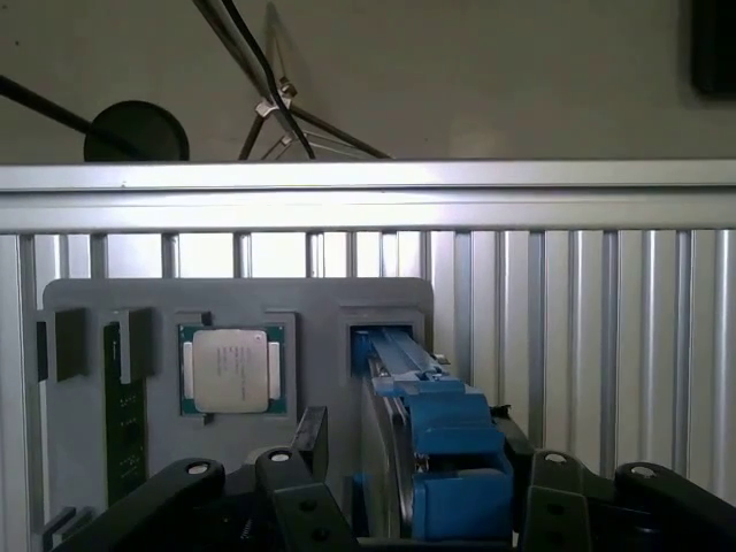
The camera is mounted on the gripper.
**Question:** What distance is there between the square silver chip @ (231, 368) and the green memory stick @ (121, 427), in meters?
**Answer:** 0.061

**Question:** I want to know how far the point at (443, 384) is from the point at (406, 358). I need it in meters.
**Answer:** 0.042

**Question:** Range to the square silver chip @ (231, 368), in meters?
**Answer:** 0.227

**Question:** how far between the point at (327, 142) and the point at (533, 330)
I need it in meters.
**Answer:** 0.858

